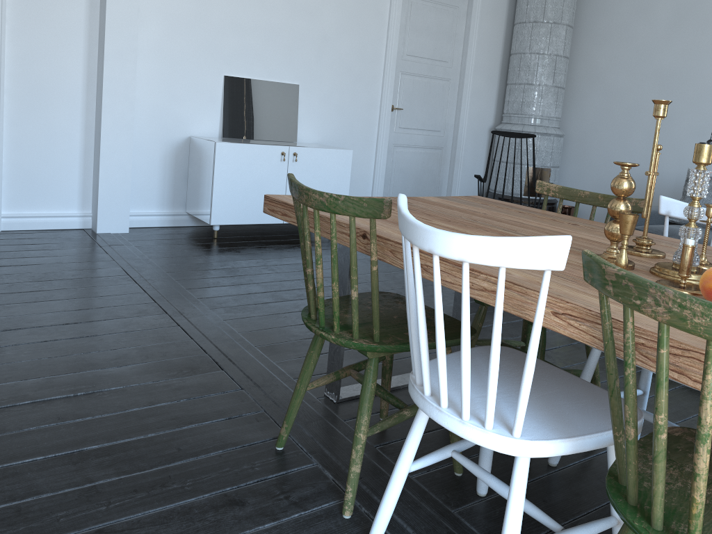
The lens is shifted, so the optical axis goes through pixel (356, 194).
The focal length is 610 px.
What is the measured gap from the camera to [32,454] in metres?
1.69

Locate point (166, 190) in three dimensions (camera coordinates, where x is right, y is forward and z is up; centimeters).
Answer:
(-150, 485, 3)

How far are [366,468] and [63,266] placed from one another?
2.48 meters

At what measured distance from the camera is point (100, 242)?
416cm

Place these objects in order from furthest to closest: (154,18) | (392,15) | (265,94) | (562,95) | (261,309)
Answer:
(562,95)
(392,15)
(265,94)
(154,18)
(261,309)

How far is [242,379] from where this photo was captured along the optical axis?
2269 millimetres

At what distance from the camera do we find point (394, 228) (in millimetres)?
1656

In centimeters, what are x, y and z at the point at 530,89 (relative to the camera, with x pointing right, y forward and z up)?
(180, 632, 108)

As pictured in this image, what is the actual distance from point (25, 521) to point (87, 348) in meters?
1.05

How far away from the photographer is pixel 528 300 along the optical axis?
1.15m

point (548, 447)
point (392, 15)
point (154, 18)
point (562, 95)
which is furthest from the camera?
point (562, 95)

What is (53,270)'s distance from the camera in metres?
3.42

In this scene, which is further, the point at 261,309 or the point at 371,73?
the point at 371,73

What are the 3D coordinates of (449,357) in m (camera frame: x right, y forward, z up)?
(0.23, 1.50, -0.40)

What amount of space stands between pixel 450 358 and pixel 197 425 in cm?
90

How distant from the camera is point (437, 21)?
20.3ft

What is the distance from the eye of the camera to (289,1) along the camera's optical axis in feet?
17.0

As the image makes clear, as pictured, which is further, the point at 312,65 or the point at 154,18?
the point at 312,65

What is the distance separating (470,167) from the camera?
6.71 metres

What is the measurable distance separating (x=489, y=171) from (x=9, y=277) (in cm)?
500

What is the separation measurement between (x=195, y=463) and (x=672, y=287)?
52.0 inches

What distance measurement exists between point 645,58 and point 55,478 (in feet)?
19.6
